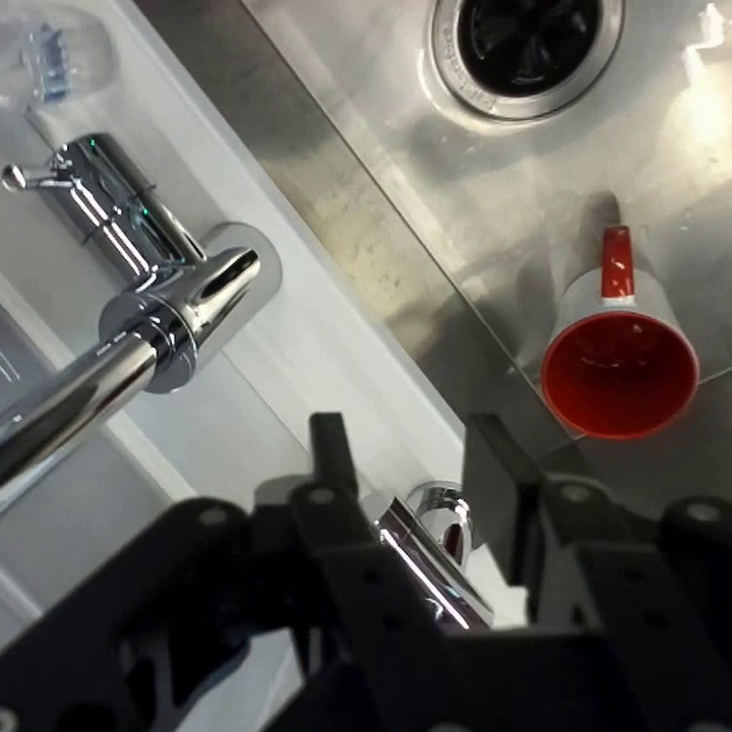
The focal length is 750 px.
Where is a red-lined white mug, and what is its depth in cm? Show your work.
Position in the image: (618, 372)
Edge pixels: (573, 284), (649, 433)
Span in the image = √((649 - 573)² + (433 - 284)²) = 167 px
Actual span ≈ 11.1 cm
Depth = focal length × actual span / span in the image = 750 × 11.1 / 167 = 49.9 cm
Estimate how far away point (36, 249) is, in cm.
40.2
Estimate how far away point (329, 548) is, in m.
0.11
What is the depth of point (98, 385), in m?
0.32
